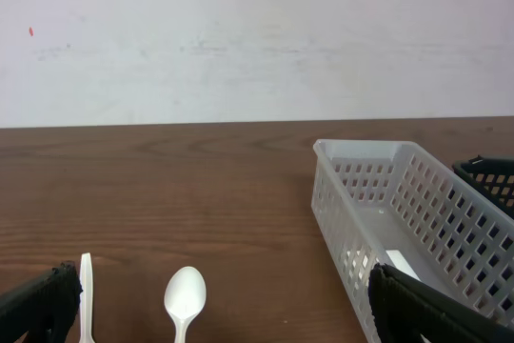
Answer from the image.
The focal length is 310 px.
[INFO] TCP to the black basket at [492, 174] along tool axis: 25 centimeters.
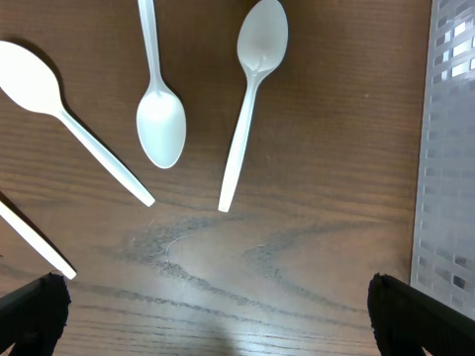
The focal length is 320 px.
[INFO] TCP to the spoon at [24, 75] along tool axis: 18 centimeters.
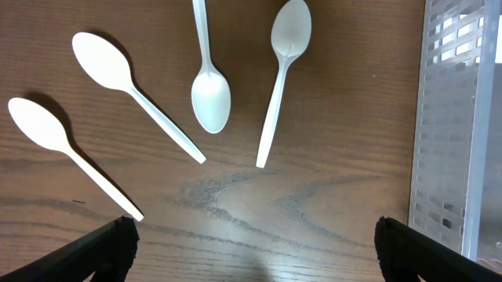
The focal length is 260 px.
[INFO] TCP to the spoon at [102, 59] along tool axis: 18 centimeters.
